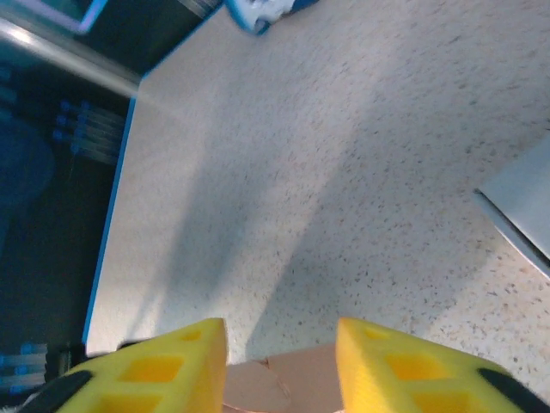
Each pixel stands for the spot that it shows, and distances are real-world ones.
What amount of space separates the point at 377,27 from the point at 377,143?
12.3 cm

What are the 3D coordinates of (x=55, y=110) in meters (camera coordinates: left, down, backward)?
(0.495, -0.223, -0.746)

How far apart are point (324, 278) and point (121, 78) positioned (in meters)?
0.783

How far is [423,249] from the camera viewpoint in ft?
0.802

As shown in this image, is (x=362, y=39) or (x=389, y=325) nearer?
(x=389, y=325)

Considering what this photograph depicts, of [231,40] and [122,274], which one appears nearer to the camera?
[231,40]

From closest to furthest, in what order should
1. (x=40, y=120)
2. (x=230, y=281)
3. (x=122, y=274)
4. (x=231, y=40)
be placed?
(x=230, y=281) < (x=231, y=40) < (x=122, y=274) < (x=40, y=120)

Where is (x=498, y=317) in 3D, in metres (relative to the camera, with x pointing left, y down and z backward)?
(-0.135, 0.066, -0.203)

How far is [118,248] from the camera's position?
0.673 meters

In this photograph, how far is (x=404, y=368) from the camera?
0.072m

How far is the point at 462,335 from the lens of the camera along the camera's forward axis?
0.701ft

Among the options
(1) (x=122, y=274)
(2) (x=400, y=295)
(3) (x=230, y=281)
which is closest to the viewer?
(2) (x=400, y=295)

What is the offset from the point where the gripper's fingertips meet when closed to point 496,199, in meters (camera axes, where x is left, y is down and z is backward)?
(-0.124, -0.041, -0.097)

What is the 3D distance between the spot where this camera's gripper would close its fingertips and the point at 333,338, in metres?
0.205

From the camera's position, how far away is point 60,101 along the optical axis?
757 mm

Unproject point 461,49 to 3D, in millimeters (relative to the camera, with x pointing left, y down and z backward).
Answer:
(-144, -125, -259)

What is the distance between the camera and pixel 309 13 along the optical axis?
405mm

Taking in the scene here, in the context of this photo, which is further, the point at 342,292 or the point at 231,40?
the point at 231,40

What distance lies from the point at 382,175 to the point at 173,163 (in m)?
0.403

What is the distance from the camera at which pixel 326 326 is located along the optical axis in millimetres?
287

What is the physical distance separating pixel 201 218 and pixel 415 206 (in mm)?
301

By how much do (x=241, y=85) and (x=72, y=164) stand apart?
503mm

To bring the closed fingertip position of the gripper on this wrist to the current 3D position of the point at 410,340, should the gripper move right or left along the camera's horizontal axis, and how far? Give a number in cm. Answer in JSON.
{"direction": "right", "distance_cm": 2.9}

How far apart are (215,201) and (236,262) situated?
0.339 feet

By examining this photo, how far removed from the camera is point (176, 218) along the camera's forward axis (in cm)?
52.4

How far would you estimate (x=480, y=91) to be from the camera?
0.241 meters

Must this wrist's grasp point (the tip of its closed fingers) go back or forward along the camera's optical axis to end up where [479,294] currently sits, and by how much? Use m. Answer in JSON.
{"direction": "forward", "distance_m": 0.119}
